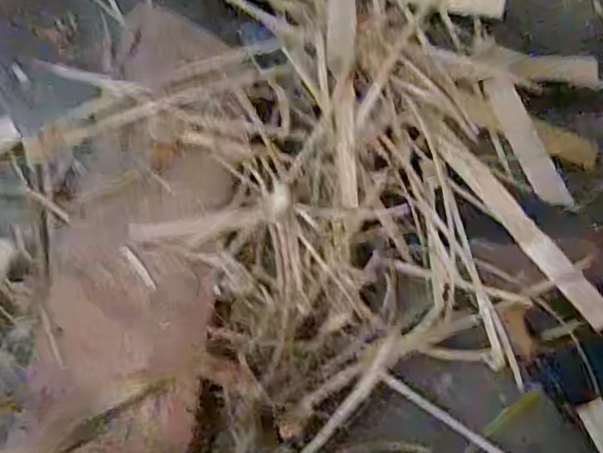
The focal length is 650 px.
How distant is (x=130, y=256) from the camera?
1.600ft

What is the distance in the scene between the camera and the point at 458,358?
0.493 meters

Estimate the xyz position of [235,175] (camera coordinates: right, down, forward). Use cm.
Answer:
(-4.9, -3.9, 49.2)

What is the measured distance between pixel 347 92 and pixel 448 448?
0.278 m

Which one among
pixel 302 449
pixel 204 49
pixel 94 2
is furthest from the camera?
pixel 94 2

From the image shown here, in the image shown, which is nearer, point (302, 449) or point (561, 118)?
point (302, 449)

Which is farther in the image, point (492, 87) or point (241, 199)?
point (492, 87)

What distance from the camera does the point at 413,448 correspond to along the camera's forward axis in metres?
0.492

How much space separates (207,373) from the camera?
1.528 feet

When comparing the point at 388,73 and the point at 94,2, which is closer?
the point at 388,73

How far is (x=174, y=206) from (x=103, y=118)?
0.317ft

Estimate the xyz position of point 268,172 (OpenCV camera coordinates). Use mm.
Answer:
(-25, -42, 493)

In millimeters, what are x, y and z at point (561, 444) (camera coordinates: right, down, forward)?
(189, 157, 482)

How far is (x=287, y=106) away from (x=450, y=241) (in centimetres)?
16.4

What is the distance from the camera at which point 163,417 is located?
1.499 feet

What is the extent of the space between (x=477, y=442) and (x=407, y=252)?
0.146m

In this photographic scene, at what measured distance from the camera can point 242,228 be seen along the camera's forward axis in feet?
1.599

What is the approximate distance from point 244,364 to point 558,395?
231 millimetres

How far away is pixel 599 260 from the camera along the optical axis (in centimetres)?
49.0

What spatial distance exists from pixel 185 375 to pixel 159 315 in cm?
4.5

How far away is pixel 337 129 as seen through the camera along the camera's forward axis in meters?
0.502

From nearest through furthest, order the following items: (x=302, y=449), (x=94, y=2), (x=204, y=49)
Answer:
(x=302, y=449) < (x=204, y=49) < (x=94, y=2)

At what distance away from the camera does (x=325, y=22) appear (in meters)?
0.525
